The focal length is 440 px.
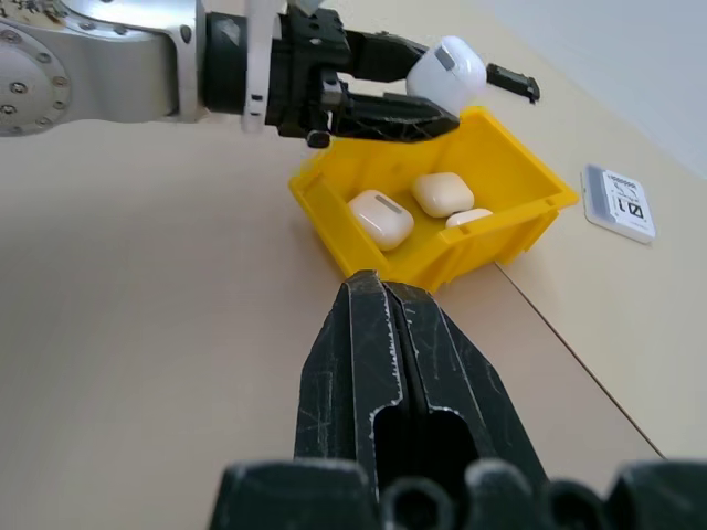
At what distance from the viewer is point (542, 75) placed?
2.137 ft

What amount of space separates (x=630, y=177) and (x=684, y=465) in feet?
1.868

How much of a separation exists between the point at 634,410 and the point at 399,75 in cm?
28.3

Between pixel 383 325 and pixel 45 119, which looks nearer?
pixel 383 325

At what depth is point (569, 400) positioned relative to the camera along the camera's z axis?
296mm

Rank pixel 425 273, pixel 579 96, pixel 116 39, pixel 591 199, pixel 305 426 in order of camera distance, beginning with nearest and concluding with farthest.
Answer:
pixel 305 426, pixel 116 39, pixel 425 273, pixel 591 199, pixel 579 96

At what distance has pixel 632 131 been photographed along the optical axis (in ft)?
1.962

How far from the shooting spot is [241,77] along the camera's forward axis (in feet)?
0.723

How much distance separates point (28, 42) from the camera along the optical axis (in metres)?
0.180

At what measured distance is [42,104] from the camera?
198 millimetres

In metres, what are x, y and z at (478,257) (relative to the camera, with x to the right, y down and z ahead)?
(0.097, -0.006, 0.322)

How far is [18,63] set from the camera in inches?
7.19

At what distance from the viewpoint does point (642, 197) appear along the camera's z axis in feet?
1.575

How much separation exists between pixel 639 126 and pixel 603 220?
0.853 ft

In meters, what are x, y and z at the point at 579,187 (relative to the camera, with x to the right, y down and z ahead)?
(0.253, -0.085, 0.474)

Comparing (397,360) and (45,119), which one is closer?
(397,360)

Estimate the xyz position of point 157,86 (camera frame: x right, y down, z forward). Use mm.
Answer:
(-92, -87, 211)

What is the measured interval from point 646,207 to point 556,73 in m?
0.297

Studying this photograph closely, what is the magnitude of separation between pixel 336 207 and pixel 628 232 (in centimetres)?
32.0

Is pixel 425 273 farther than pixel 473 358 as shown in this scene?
Yes

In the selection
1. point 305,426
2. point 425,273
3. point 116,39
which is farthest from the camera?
point 425,273

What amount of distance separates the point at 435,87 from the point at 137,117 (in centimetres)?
17.1

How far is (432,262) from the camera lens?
257 mm
